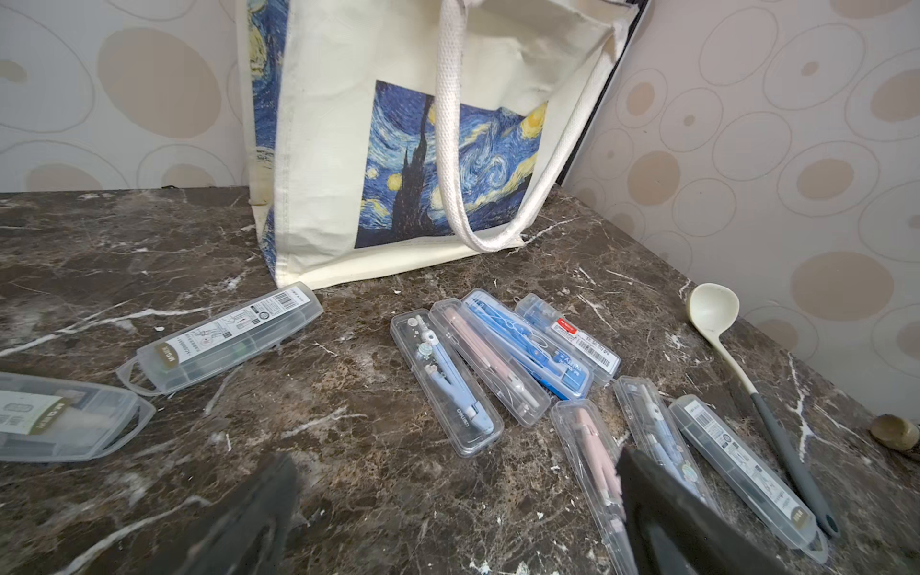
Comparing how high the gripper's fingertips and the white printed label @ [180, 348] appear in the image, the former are lower.
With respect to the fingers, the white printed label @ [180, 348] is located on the left.
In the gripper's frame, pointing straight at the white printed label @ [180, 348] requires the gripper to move down.
